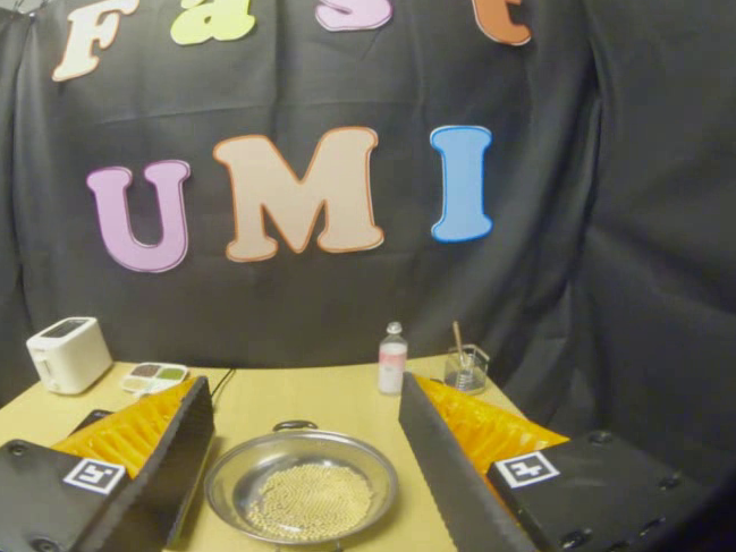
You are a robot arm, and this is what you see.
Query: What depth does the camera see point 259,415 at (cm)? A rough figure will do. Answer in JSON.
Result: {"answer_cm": 69}
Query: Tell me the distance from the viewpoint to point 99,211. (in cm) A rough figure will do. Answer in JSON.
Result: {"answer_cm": 69}
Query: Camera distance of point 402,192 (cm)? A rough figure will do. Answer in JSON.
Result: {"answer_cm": 84}
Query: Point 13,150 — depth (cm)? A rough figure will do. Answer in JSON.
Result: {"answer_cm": 58}
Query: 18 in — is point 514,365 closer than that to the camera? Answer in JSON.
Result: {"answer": false}
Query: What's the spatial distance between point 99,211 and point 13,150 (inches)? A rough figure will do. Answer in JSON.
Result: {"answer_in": 16}
